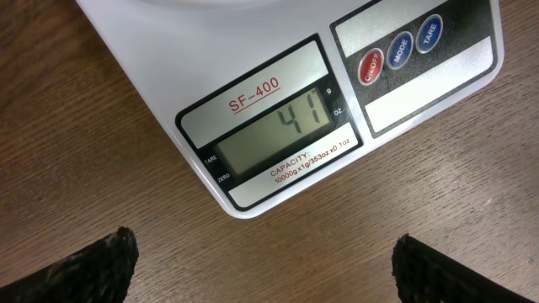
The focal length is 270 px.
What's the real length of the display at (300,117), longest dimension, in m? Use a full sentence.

The longest side of the display at (300,117) is approximately 0.050 m.

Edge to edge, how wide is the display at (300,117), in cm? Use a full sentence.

The width across the display at (300,117) works out to 1.7 cm.

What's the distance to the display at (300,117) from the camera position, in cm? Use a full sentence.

The range from the camera to the display at (300,117) is 12.1 cm.

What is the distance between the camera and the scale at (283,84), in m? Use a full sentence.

The range from the camera to the scale at (283,84) is 0.114 m.

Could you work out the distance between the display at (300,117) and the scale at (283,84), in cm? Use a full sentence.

Going straight from the display at (300,117) to the scale at (283,84) covers 1.6 cm.

